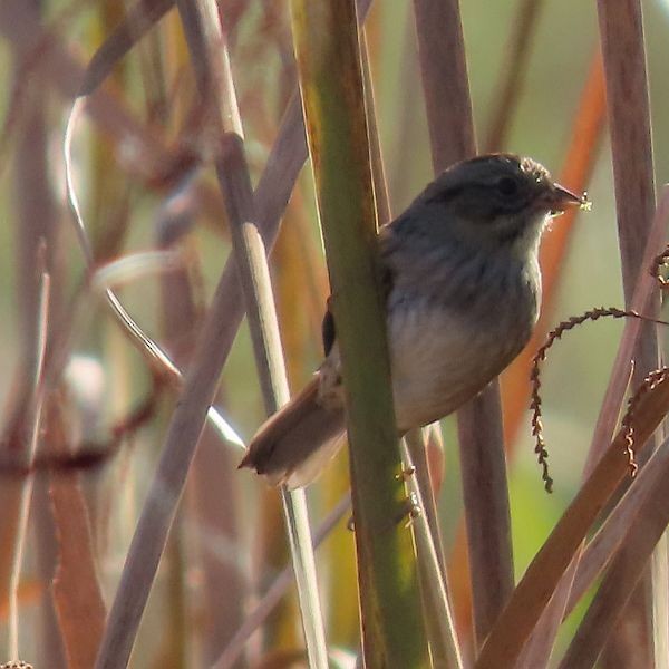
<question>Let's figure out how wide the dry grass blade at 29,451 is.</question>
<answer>0.5 centimetres</answer>
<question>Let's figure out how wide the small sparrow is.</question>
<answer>5.9 centimetres</answer>
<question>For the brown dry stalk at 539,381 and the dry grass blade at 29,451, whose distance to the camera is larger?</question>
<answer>The dry grass blade</answer>
